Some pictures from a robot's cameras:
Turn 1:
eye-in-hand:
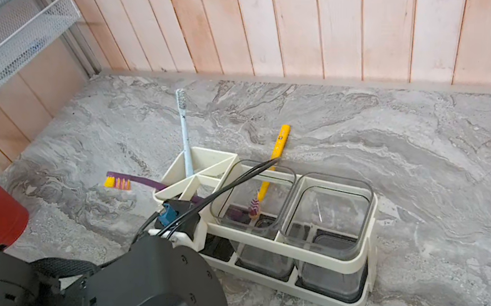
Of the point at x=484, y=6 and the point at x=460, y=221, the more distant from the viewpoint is the point at x=484, y=6.
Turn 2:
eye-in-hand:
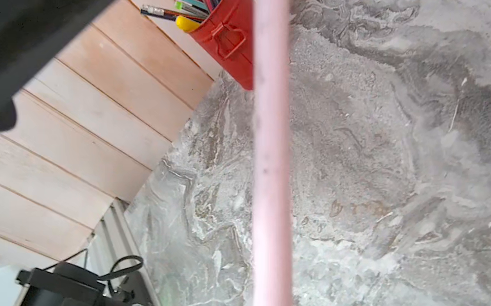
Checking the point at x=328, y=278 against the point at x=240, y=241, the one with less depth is the point at x=328, y=278.
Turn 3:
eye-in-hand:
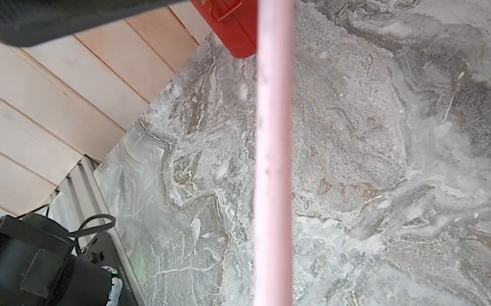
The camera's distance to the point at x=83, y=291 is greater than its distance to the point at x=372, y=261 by 10.6cm.
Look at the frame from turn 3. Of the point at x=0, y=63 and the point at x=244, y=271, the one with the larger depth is the point at x=0, y=63.
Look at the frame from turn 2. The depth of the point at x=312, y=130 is 41.7cm.
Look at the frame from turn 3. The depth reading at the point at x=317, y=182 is 34.9cm.
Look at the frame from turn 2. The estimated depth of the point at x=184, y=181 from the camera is 56.5cm.
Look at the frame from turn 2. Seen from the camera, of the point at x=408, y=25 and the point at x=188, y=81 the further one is the point at x=188, y=81.
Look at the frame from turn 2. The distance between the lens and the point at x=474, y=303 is 21.9cm.
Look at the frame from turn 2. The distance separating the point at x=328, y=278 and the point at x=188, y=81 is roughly 49.8cm.
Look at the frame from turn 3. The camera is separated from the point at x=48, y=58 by 61.2cm.
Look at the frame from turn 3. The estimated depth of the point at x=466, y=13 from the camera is 34.9cm.
